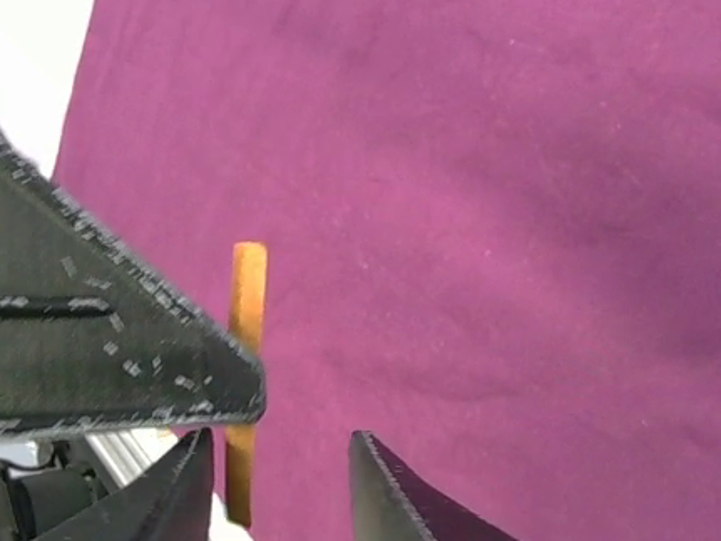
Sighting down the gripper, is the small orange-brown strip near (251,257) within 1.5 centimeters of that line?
No.
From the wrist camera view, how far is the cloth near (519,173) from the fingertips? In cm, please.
18.7 centimeters.
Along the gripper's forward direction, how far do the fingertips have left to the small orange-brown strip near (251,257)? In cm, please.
2.3 centimeters.
